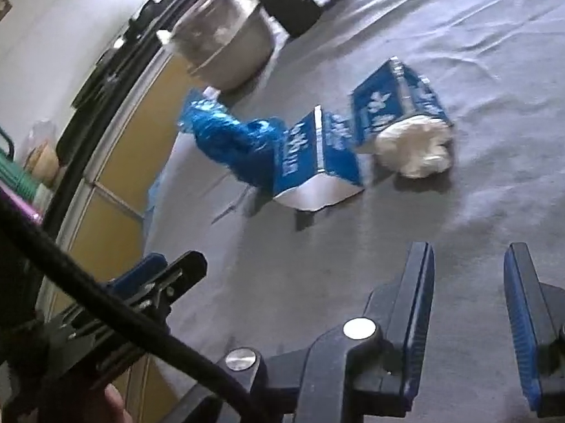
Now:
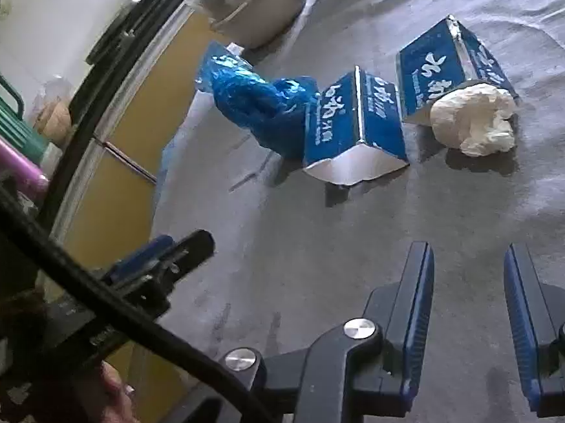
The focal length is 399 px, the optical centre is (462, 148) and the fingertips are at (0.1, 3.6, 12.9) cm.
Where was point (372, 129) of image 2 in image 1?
[330, 160]
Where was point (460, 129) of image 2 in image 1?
[402, 155]
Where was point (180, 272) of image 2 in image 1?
[175, 294]
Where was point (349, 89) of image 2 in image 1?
[310, 126]
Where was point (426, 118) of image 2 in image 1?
[373, 148]
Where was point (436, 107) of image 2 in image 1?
[379, 138]
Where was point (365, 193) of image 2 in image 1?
[328, 216]
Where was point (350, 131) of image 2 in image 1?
[311, 163]
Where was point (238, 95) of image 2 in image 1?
[215, 136]
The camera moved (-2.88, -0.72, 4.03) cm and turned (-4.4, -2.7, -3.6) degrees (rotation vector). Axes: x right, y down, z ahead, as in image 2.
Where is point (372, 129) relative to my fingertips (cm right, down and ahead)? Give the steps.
Match in image 1: (330, 160)
Lens distortion: too large to triangulate
Depth by eye ≈ 27.6 cm
Right of the camera ≈ -6.4 cm
Down from the camera ≈ -1.4 cm
Offset = (right, down, depth) - fingertips = (-6.4, -1.4, 27.6) - (0.1, 3.6, 12.9) = (-6.5, -5.0, 14.7) cm
If I closed now, would that point be between the fingertips? no
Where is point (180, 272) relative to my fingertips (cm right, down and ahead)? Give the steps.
Match in image 1: (175, 294)
Lens distortion: too large to triangulate
Depth by eye ≈ 17.6 cm
Right of the camera ≈ -16.1 cm
Down from the camera ≈ 7.0 cm
Offset = (right, down, depth) - fingertips = (-16.1, 7.0, 17.6) - (0.1, 3.6, 12.9) = (-16.2, 3.4, 4.7) cm
If I closed now, would that point be between the fingertips? no
